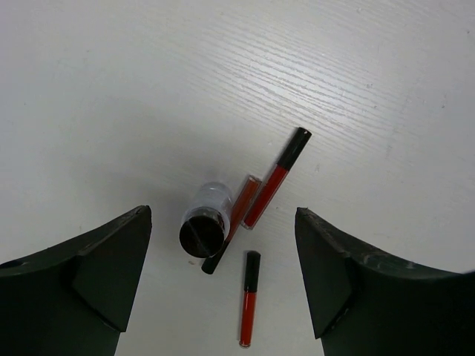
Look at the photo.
Operator: Once the image is turned upside down by a half-turn rotation, is the red lip gloss tube seen at x=300, y=137 on the left or right of the white bottle seen at x=206, y=219?
Robot: left
Operator: If you packed items into a bag while scanning the picture left to right, would the red lip gloss tube seen at x=300, y=137 go in after the white bottle seen at x=206, y=219?
Robot: yes
Operator: Would an on-camera flash light the white bottle seen at x=206, y=219 more strongly than the small black cap seen at x=253, y=262?
Robot: yes
